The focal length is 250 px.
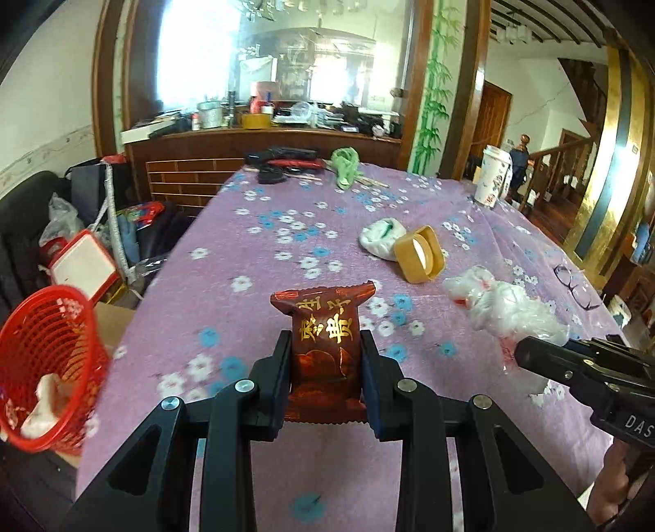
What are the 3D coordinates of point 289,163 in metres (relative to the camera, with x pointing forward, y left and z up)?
(0.575, 0.090, 0.269)

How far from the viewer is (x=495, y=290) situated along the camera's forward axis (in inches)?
4.88

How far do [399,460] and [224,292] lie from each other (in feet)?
0.794

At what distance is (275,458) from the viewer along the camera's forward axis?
144 mm

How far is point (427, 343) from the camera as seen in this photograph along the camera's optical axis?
24.1cm

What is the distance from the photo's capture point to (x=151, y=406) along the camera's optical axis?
0.150m

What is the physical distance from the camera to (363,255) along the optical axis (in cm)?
35.3

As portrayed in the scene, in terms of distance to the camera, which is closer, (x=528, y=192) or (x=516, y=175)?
(x=516, y=175)

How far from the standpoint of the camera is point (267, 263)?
0.316 metres

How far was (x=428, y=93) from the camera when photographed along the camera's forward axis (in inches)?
31.60

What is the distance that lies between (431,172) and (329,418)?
1.197 meters

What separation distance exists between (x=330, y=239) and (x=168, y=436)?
34.4 cm

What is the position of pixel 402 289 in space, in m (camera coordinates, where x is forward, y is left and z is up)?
(0.304, -0.095, -0.021)

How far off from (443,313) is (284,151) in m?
0.549

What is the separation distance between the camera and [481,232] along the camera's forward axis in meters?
0.477

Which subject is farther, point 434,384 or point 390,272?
point 390,272

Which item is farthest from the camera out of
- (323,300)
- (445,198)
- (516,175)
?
(516,175)
